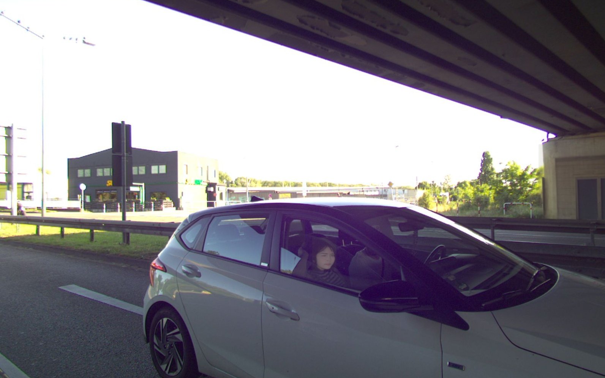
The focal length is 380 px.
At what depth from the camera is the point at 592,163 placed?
20.3 metres

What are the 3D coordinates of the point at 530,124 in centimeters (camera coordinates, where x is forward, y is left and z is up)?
(1916, -1144, 314)

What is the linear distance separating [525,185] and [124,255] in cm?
5104

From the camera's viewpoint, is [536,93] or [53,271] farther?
[536,93]

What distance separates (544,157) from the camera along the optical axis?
22035mm

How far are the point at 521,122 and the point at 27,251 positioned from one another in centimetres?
2083

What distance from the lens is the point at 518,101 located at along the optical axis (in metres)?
14.7

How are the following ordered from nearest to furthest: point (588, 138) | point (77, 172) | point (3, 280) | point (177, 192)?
point (3, 280)
point (588, 138)
point (177, 192)
point (77, 172)

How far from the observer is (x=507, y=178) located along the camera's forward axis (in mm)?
50546

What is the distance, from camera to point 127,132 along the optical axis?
11.2 m

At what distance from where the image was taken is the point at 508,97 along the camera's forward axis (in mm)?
14122

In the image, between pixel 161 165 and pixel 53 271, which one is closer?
pixel 53 271

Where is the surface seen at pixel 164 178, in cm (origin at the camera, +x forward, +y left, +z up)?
(4831, 1772, 135)

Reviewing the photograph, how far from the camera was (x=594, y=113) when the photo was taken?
19333 mm

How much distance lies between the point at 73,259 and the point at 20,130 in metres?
16.6

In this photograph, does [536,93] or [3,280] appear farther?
[536,93]

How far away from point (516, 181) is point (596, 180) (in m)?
32.2

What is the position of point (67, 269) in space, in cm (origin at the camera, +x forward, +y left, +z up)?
(806, 505, -168)

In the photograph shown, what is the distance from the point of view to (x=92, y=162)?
5123 cm

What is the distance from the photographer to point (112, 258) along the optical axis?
28.7ft

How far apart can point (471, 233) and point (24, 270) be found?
9023mm

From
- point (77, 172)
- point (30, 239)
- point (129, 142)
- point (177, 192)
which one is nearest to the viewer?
point (129, 142)

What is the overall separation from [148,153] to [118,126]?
40.5 m
